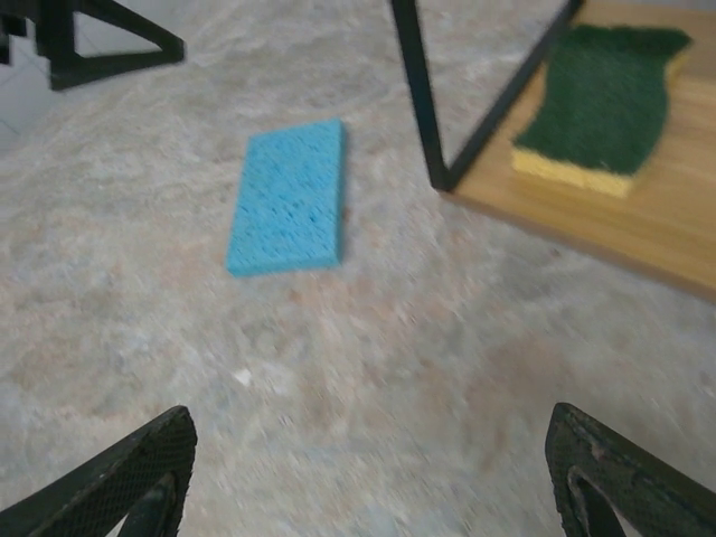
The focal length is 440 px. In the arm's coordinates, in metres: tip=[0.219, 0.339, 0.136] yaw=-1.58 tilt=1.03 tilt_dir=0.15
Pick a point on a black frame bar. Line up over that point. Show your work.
Black frame bar: at (443, 176)
Spot straight below the gripper: (444, 485)
Gap right in the picture ≈ 0.018 m
Gap up in the picture ≈ 0.155 m
Picture right, in the arm's axes = (cos(yaw), sin(yaw)) = (cos(-1.58), sin(-1.58)) = (-0.009, -1.000)
Picture up, in the arm's axes = (-sin(yaw), cos(yaw)) = (1.000, -0.009)
Move = gap right × picture right + gap up × picture up = 0.018 × (-0.009, -1.000) + 0.155 × (1.000, -0.009) = (0.155, -0.019) m
Target = tip + move = (0.219, 0.339) + (0.155, -0.019) = (0.374, 0.320) m
Length of the move = √(0.155² + (-0.019)²) = 0.156 m
Already lined up (within 0.02 m)? 0.156 ≥ 0.02, so no
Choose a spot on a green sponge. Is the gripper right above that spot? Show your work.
Green sponge: at (595, 129)
Spot straight below the gripper: (444, 485)
Gap right in the picture ≈ 0.100 m
Gap up in the picture ≈ 0.162 m
Picture right, in the arm's axes = (cos(yaw), sin(yaw)) = (cos(-1.58), sin(-1.58)) = (-0.009, -1.000)
Picture up, in the arm's axes = (-sin(yaw), cos(yaw)) = (1.000, -0.009)
Move = gap right × picture right + gap up × picture up = 0.100 × (-0.009, -1.000) + 0.162 × (1.000, -0.009) = (0.161, -0.101) m
Target = tip + move = (0.219, 0.339) + (0.161, -0.101) = (0.380, 0.238) m
Length of the move = √(0.161² + (-0.101)²) = 0.190 m
Lined up (within 0.02 m)? 0.190 ≥ 0.02, so no
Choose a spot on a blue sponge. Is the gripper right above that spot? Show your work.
Blue sponge: at (289, 204)
Spot straight below the gripper: (444, 485)
Gap right in the picture ≈ -0.085 m
Gap up in the picture ≈ 0.169 m
Picture right, in the arm's axes = (cos(yaw), sin(yaw)) = (cos(-1.58), sin(-1.58)) = (-0.009, -1.000)
Picture up, in the arm's axes = (-sin(yaw), cos(yaw)) = (1.000, -0.009)
Move = gap right × picture right + gap up × picture up = -0.085 × (-0.009, -1.000) + 0.169 × (1.000, -0.009) = (0.170, 0.083) m
Target = tip + move = (0.219, 0.339) + (0.170, 0.083) = (0.389, 0.422) m
Length of the move = √(0.170² + 0.083²) = 0.189 m
Lined up (within 0.02 m)? 0.189 ≥ 0.02, so no
